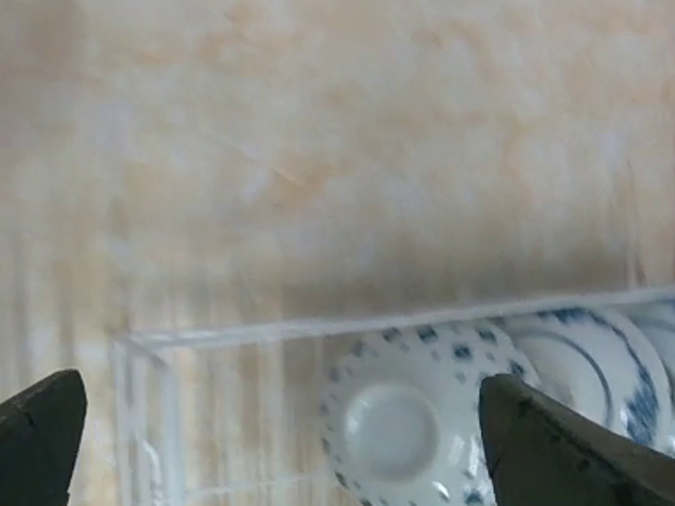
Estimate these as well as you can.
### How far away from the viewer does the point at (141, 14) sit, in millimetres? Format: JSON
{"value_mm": 376}

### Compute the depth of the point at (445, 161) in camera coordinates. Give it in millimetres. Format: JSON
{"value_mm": 458}

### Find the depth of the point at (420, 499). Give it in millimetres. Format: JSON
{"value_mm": 309}

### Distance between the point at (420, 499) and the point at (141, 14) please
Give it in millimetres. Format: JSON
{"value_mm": 289}

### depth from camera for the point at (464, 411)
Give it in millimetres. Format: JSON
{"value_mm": 305}

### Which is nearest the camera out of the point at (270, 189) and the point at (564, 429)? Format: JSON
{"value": "point at (564, 429)"}

